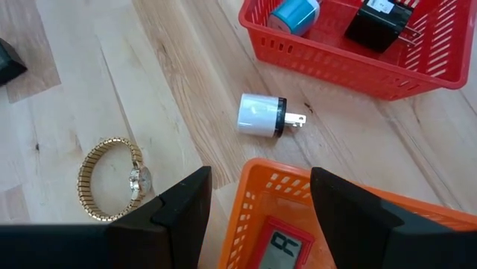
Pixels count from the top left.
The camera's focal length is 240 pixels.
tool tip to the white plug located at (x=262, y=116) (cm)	7.5
